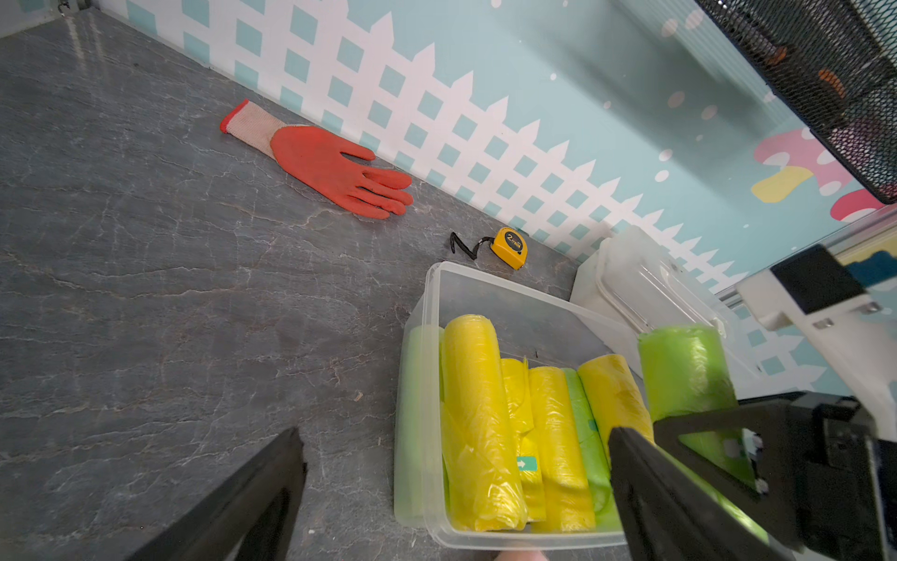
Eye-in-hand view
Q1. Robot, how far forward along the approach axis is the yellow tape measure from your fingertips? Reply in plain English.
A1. Roughly 389 mm ahead of the tips.

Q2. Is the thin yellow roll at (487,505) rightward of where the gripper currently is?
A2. Yes

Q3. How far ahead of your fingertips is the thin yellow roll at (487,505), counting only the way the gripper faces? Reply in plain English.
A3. I'd say 49 mm.

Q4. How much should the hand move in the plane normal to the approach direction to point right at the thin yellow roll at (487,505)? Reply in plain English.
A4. To center the thin yellow roll at (487,505) on the tool axis, the gripper moves 21 mm to the right and 119 mm down.

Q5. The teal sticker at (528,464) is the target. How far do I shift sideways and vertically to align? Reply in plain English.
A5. Shift it 65 mm to the right and 174 mm down.

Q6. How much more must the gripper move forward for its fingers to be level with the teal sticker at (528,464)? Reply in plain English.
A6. 110 mm from the fingertips.

